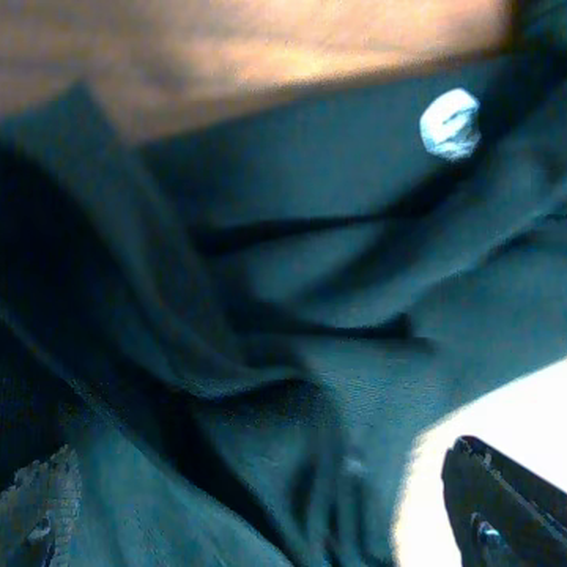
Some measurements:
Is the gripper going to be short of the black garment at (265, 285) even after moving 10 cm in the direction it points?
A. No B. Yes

A. No

